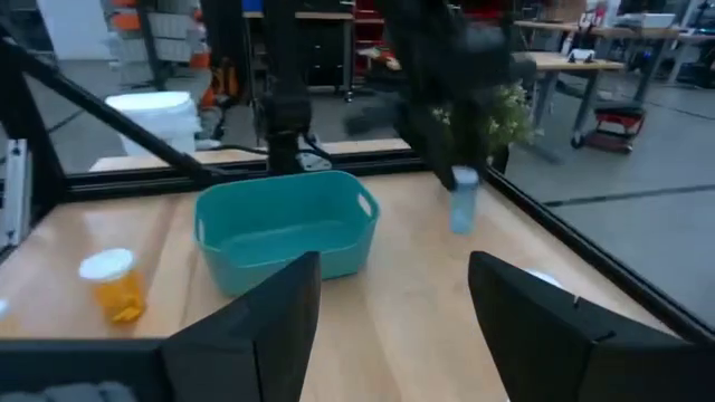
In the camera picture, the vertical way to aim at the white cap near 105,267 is down.
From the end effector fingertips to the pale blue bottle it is 24.8 cm.
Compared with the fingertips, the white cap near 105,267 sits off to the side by 25.1 cm to the left.
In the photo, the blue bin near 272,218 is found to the left of the gripper.
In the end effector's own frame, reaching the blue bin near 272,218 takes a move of 13.0 cm to the left, 13.9 cm down and 36.1 cm forward.
